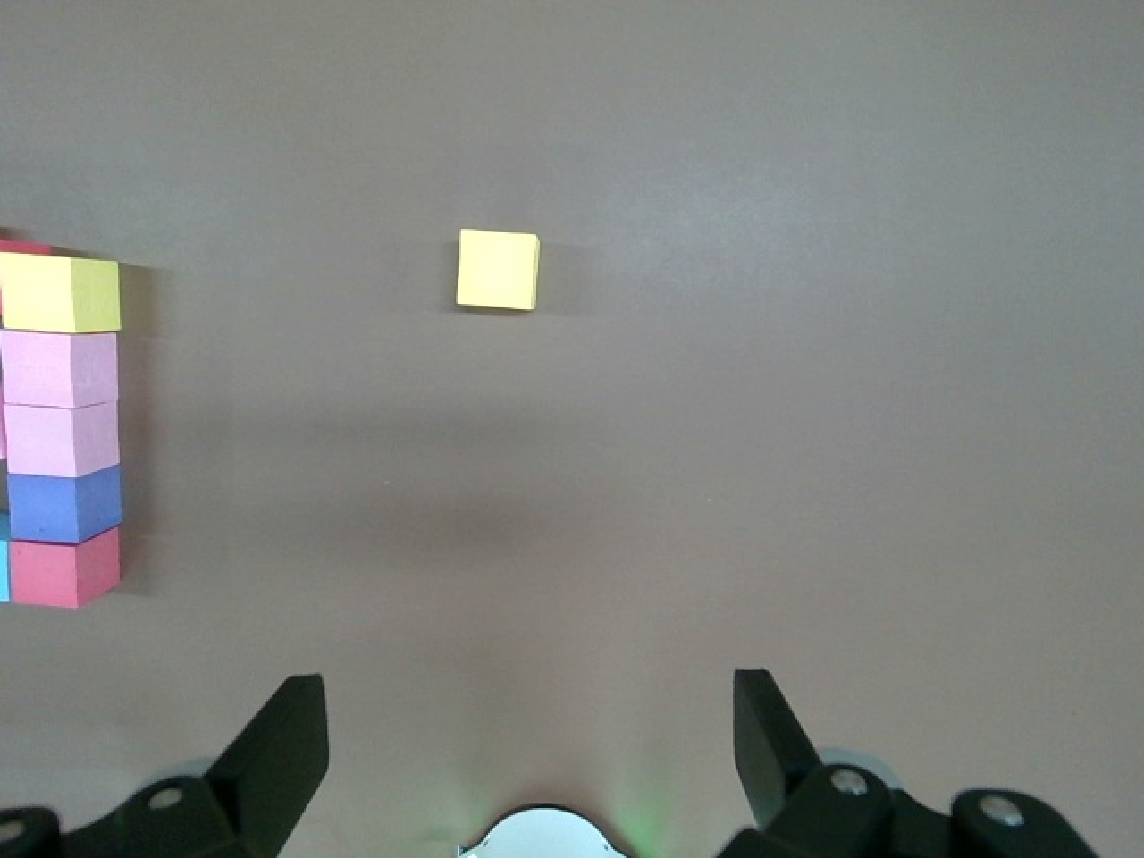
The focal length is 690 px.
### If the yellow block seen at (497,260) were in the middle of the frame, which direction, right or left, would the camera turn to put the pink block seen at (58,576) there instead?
Left.

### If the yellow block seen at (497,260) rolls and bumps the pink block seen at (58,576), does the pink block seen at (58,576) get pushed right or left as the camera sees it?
Left.

